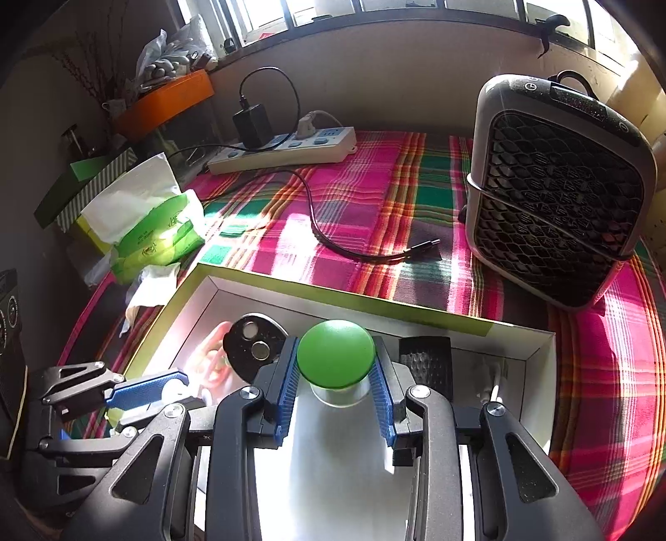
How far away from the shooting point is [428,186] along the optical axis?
9.45 inches

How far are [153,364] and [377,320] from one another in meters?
0.16

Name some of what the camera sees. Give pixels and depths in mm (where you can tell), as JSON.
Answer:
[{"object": "black cable", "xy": [323, 240]}, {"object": "power strip", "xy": [287, 150], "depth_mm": 318}, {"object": "white cable", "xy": [493, 385]}, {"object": "green tissue pack", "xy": [154, 233], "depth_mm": 237}, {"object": "grey fan heater", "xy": [558, 192]}]

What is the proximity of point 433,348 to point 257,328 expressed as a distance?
0.321 feet

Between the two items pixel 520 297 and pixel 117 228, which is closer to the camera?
pixel 520 297

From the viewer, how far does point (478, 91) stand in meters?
0.27

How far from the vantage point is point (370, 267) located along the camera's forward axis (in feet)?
0.61

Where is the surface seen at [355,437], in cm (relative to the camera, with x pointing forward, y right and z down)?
(11.7, 1.3, 8.4)

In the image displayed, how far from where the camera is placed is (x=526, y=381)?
0.10 meters

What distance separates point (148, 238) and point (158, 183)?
6.5cm

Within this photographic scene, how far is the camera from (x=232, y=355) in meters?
0.14

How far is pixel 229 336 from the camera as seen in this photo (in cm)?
14.5

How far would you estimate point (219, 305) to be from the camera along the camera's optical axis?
195mm

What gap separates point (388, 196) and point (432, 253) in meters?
0.09

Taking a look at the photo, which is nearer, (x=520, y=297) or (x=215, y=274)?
(x=520, y=297)

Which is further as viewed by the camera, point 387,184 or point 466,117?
point 466,117

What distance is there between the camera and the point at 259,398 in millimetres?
76

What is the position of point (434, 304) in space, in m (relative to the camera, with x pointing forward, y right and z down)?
(0.154, 0.066, 0.016)
